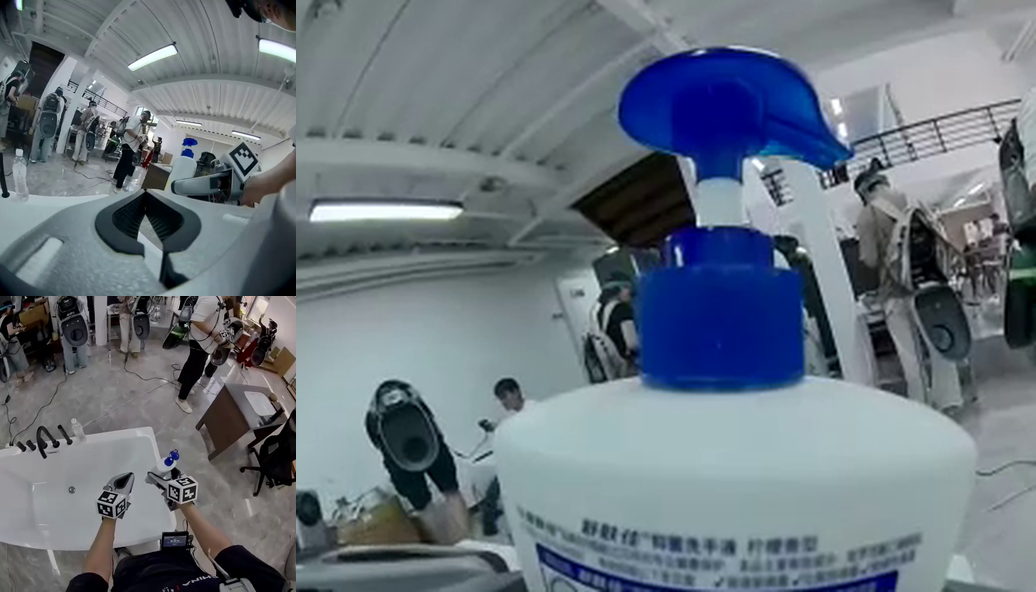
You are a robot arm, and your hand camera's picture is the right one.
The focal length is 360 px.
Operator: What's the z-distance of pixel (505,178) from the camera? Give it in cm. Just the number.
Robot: 289.1
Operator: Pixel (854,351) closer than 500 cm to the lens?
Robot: yep
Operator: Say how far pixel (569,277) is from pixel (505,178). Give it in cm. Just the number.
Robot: 269.2
